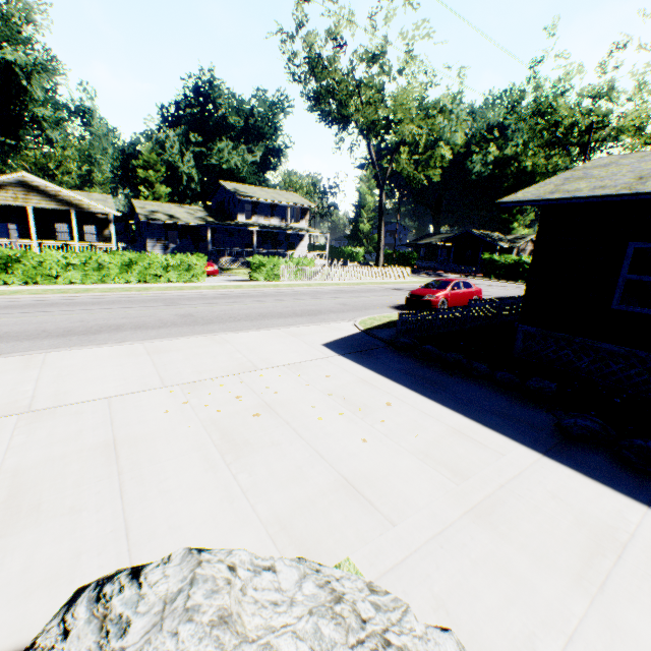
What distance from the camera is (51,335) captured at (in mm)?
9594

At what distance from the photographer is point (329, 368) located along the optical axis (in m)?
8.35

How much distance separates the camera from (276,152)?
54812mm

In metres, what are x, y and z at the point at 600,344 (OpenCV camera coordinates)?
(6.98, 0.48, 8.26)

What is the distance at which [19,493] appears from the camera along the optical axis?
12.7 feet

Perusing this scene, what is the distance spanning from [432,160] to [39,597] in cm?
3417

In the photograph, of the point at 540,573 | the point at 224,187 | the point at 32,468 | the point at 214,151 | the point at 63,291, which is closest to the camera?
the point at 540,573

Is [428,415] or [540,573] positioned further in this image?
[428,415]

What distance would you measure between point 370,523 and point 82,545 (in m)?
3.00

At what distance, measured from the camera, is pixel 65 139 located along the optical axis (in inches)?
2940

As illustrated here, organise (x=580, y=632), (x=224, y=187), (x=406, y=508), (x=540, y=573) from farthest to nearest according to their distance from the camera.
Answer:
(x=224, y=187), (x=406, y=508), (x=540, y=573), (x=580, y=632)

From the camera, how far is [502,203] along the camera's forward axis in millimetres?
8789

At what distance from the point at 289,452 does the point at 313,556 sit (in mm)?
1737

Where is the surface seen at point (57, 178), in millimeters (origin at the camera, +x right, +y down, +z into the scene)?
(-58155, -31892, 70625)

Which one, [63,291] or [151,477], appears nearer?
[151,477]

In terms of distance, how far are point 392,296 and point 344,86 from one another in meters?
19.0

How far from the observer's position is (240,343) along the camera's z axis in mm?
9703

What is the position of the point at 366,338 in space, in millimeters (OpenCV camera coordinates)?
(1413, 436, 11164)

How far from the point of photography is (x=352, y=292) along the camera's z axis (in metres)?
22.4

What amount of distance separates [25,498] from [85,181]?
9666 cm

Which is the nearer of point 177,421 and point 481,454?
point 481,454

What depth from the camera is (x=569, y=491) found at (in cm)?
445

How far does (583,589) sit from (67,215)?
38.0 metres
